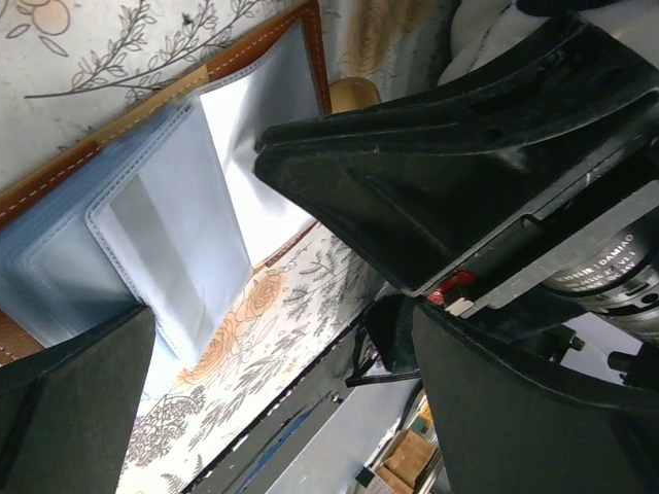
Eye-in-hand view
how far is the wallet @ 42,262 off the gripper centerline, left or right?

Left: 6.0 cm.

